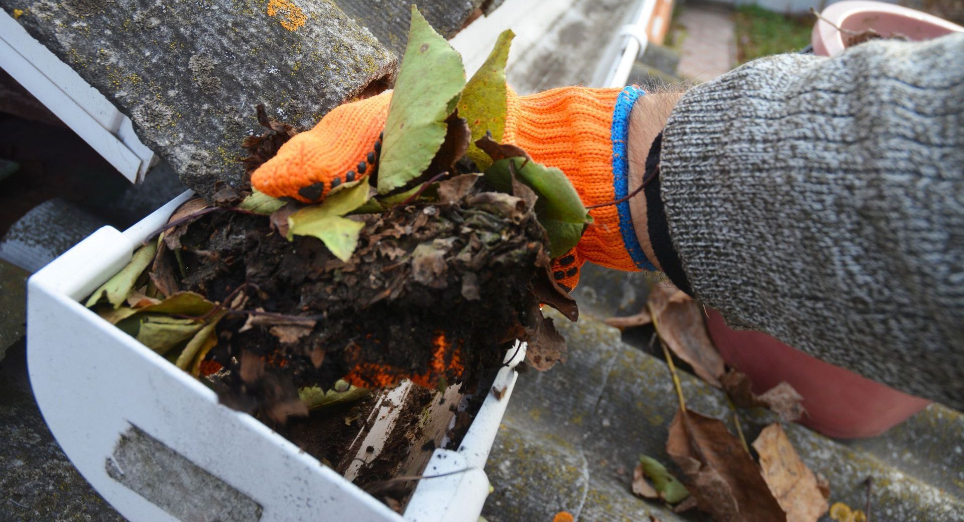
- required jaw opening for the orange work glove (centimeters): 10
- farther item, the orange work glove vs the green leaf near (418,104): orange work glove
